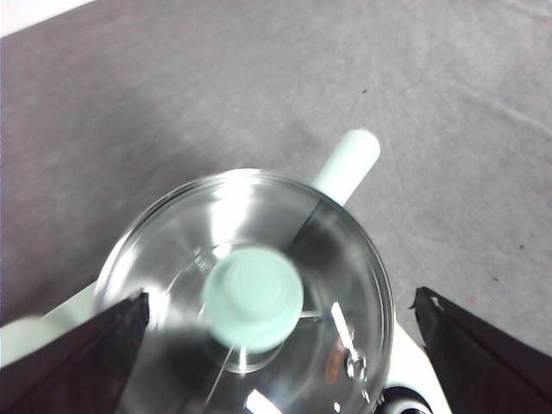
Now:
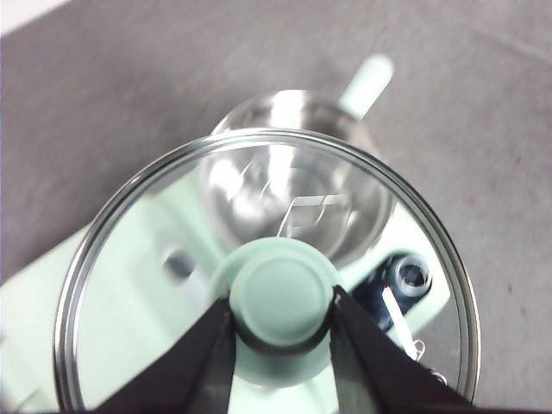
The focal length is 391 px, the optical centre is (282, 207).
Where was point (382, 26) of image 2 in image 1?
[362, 87]
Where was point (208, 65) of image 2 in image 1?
[155, 125]
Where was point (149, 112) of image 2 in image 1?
[75, 183]
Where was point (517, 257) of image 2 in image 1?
hidden
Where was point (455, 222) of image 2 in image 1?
hidden
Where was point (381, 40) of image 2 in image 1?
[361, 102]
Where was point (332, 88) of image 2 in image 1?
[305, 156]
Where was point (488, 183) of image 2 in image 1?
[489, 276]
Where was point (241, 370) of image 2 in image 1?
moved
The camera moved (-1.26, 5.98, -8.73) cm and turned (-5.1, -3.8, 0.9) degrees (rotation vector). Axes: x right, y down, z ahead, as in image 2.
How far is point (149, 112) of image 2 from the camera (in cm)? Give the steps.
Match in image 1: (75, 183)
Lens distortion: small
With the camera's turn undone = (75, 183) rotated by (5.1, 3.8, -0.9) degrees = (105, 152)
Shift in x = 105 − 149 = -44 px
Pixels from centre = 105 − 282 = -177 px
Depth = (focal length × move right − pixels from centre × move ahead) / shift = (391 × (-1.26) − (-177) × (-8.73)) / (-44) = (-492.66 − 1545.21) / (-44) = -2037.87 / (-44) = 46.3 cm
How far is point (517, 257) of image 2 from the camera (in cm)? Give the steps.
Match in image 1: hidden, so can't triangulate
Depth ≈ 44.7 cm
